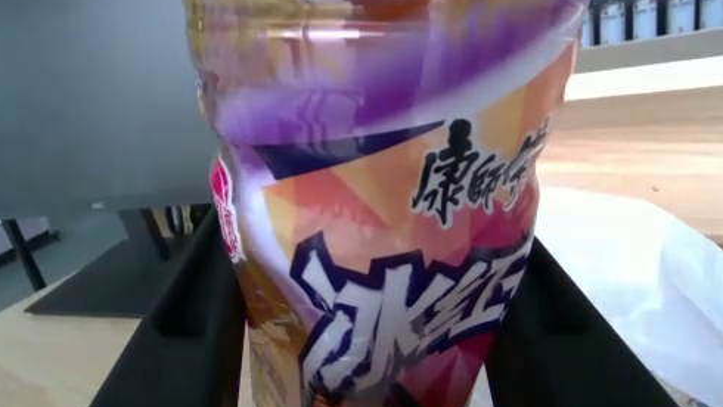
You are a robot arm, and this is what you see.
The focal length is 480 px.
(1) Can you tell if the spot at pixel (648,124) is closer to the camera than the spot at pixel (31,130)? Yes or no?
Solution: Yes
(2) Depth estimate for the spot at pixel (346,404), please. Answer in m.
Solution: 0.086m
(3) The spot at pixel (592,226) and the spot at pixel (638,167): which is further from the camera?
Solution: The spot at pixel (638,167)
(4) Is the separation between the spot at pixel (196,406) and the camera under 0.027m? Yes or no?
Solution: No
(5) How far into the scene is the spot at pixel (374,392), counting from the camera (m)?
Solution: 0.085m
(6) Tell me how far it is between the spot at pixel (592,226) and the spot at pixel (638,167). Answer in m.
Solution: 0.188m
